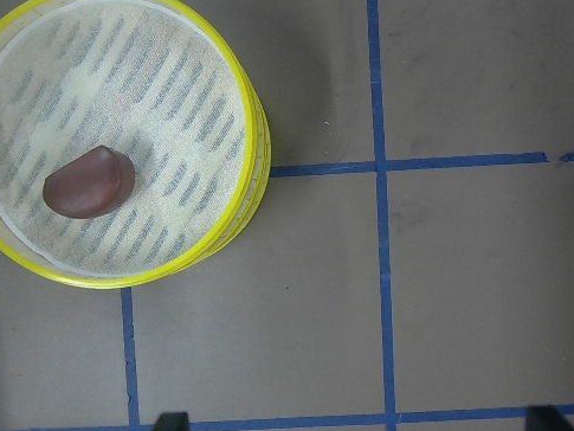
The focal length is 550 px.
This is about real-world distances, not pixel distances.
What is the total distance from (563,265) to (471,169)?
12.4cm

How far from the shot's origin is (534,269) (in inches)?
19.55

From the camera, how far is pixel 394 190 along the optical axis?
0.50 meters

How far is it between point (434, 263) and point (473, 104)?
15.0cm

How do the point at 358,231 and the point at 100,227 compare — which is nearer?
the point at 100,227

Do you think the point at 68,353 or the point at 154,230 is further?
the point at 68,353

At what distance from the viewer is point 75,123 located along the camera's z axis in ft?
1.42

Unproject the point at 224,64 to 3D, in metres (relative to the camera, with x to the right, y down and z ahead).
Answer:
(-0.047, -0.114, 0.415)

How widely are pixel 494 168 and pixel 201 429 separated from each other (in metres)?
0.37

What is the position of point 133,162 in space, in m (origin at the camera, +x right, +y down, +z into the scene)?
(-0.118, -0.041, 0.429)

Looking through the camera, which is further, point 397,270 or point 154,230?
point 397,270

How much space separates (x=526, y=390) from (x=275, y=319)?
246 millimetres

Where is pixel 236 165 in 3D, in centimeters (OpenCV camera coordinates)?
(-3.9, -3.8, 41.9)

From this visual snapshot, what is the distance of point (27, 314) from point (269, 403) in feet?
0.80

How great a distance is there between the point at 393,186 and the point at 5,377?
0.41 metres

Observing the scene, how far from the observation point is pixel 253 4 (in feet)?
1.64

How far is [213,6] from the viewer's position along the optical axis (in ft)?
1.65

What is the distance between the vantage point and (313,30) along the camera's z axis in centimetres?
49.7

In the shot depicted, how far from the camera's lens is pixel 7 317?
1.746 feet

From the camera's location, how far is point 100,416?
0.53 m

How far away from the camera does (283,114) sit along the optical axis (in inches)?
19.83
